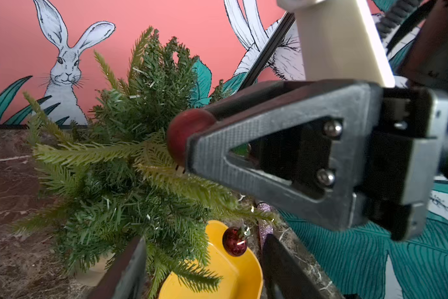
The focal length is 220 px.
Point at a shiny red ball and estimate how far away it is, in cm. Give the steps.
Position in the image: (194, 120)
Edge pixels: (169, 154), (202, 109)
Apparent size = sqrt((202 - 169)**2 + (154 - 109)**2) = 56 px
True size ~ 2.5 cm
Depth = focal length * true size / apparent size = 220 * 2.5 / 56 = 9.8 cm
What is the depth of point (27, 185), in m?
0.427
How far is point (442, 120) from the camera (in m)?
0.086
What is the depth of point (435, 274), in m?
0.547
